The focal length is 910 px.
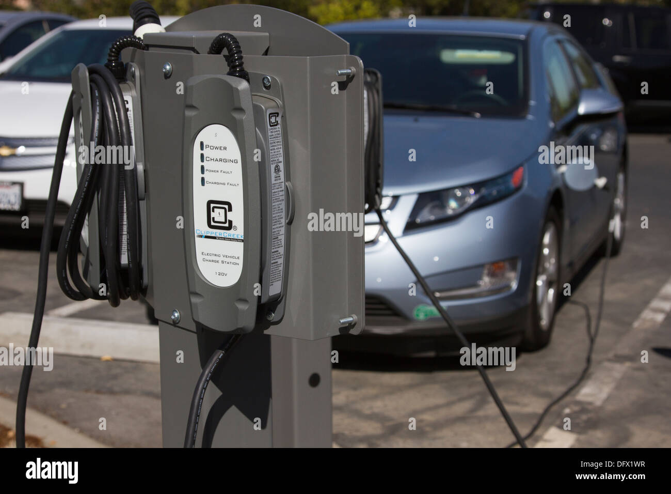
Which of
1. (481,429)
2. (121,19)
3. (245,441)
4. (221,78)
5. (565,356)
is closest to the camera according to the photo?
(221,78)

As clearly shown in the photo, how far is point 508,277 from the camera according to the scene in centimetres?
411

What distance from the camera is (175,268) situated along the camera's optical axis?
71.4 inches

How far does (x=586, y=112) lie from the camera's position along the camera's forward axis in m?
5.06

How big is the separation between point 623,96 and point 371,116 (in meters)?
12.6

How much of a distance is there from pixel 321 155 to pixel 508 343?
2814 millimetres

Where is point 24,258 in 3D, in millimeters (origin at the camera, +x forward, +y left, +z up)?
(6371, 2175, -81)

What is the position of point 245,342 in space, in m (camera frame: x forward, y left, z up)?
(1.89, 0.19, -0.20)

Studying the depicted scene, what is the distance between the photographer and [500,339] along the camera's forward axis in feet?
14.0

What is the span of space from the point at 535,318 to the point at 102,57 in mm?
4628

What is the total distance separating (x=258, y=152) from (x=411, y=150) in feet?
8.87

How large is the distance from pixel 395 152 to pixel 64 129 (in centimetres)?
250

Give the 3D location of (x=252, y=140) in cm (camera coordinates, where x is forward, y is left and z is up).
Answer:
(161, 15, 19)

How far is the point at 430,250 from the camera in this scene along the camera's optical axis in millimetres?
3955

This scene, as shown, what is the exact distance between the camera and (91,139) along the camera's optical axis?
177cm

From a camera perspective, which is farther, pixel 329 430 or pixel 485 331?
pixel 485 331

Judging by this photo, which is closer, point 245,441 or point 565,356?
point 245,441

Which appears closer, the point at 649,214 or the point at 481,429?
the point at 481,429

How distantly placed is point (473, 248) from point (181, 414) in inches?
89.9

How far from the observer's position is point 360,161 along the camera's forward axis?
1.75m

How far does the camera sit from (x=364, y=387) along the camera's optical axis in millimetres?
4129

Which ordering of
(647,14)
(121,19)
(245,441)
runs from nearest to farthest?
(245,441) → (121,19) → (647,14)

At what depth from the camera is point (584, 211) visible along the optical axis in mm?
5211
